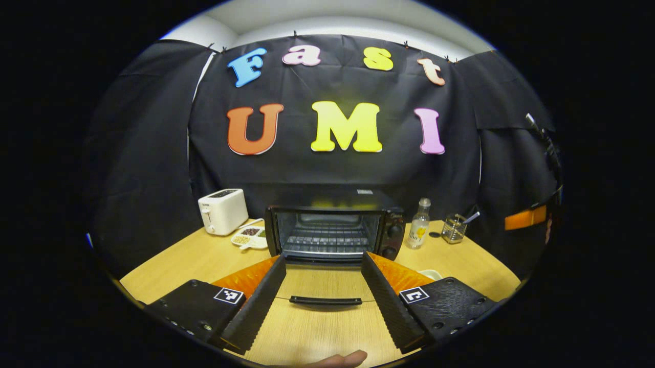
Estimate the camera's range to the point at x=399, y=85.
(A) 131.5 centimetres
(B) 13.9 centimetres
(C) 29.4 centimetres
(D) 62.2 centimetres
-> D
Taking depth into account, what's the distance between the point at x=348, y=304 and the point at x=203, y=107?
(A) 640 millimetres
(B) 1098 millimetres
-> B
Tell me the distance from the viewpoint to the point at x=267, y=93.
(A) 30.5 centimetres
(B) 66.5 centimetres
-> B
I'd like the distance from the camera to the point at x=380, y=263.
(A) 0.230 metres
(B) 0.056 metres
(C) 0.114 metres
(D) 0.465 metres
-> C
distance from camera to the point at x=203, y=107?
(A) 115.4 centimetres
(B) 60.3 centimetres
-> B
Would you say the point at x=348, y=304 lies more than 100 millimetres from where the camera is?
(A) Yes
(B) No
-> A
